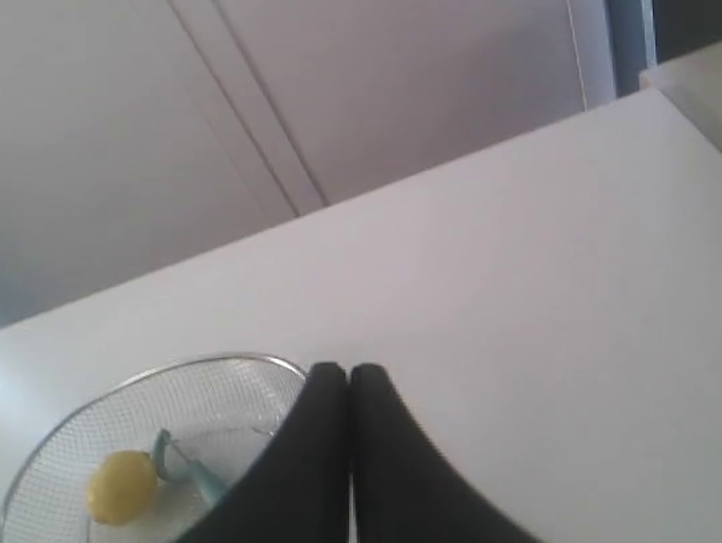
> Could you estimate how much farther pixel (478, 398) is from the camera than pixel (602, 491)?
87 millimeters
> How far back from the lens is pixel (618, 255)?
619 millimeters
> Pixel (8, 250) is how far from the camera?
1323 millimeters
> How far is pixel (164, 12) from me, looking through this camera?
1000 millimeters
